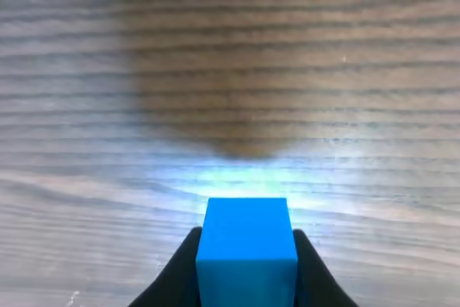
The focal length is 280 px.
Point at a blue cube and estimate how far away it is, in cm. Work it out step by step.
Location: (247, 259)
Endpoints: (197, 254), (296, 254)
Apparent size = 296 - 197 = 99 px
Actual size ≈ 2.6 cm
Depth = focal length · actual size / apparent size = 280 · 2.6 / 99 = 7.4 cm
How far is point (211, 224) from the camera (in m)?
0.09
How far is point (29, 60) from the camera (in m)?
0.12
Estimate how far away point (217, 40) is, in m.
0.12
